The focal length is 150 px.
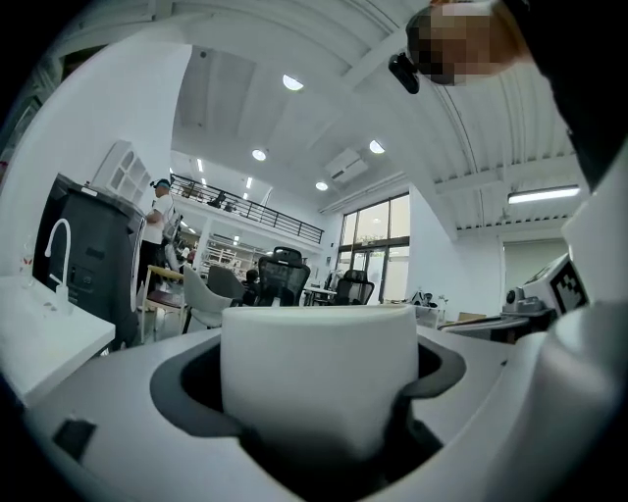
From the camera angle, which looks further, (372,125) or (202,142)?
(202,142)

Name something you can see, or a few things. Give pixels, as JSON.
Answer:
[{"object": "white mug", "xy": [316, 373]}]

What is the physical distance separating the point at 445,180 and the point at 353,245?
4.328m

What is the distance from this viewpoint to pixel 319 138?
4426 mm

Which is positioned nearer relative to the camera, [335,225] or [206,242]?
[206,242]

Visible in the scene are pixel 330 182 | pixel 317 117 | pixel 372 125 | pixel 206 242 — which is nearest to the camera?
pixel 372 125

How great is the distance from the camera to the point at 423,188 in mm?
1708

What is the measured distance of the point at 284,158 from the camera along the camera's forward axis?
5.519 meters

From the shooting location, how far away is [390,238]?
4.589 metres

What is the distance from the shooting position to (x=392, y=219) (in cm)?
472.8

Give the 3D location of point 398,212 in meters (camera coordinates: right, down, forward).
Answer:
(2.813, -1.356, 4.580)

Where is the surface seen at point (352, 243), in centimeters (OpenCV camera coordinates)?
(149.2, -34.1, 592.9)

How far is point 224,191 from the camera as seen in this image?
5478 millimetres

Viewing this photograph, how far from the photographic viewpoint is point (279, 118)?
3886 mm

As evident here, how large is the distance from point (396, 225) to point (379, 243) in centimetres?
83.9

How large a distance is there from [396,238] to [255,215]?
5.675 meters

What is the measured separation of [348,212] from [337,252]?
1996 mm

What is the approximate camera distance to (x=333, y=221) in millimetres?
6978
